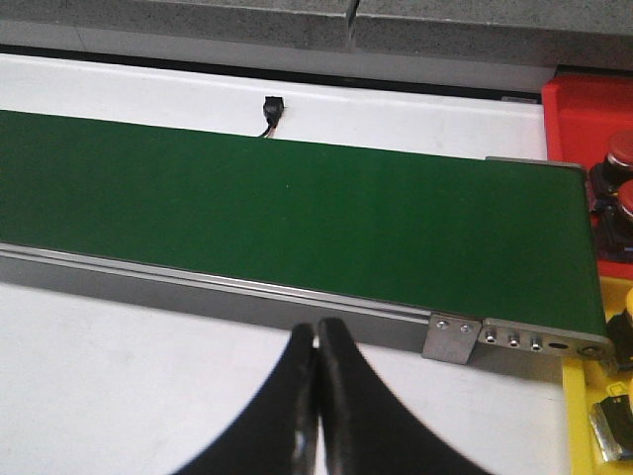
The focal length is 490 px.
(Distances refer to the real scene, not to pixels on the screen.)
### Tell me how far it is between pixel (42, 206) and pixel (407, 255). Tell me briefly.
Roughly 30.1 centimetres.

### Which of pixel (407, 255) and pixel (59, 81) is at the greater distance from the camera? Tell me briefly.
I'd go with pixel (59, 81).

### distance from camera to pixel (424, 457)? Tell me briefly.
Estimated at 6.2 centimetres.

### Please tell me the depth of pixel (467, 400) as seen from the camera. Tell me briefly.
It's roughly 35.6 centimetres from the lens.

### Depth to pixel (418, 209), please. Tell me briefly.
Maybe 37.9 centimetres.

### Depth to pixel (42, 206), please. Tell me briefly.
The depth is 40.8 centimetres.

### What's the distance to pixel (90, 427) from the camera position? Tell me briefly.
Estimated at 36.2 centimetres.

